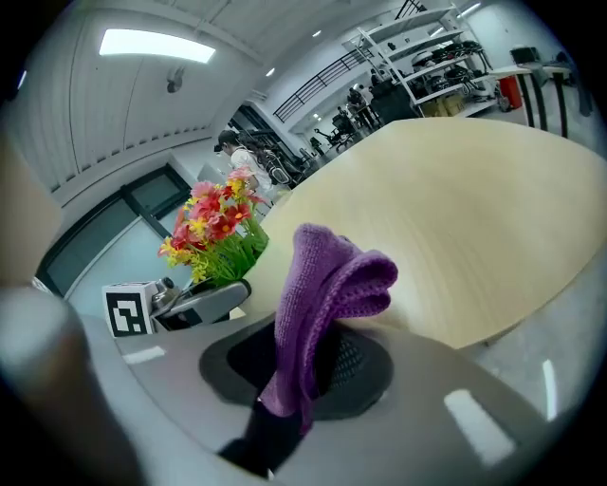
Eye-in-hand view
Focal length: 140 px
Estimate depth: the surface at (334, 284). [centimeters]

8.3 cm

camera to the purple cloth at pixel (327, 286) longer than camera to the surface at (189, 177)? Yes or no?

no

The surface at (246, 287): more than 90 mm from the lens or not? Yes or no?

yes

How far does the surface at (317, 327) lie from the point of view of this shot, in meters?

0.079 m

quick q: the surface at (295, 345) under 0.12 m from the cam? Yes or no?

yes

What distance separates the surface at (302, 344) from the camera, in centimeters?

8.0 cm

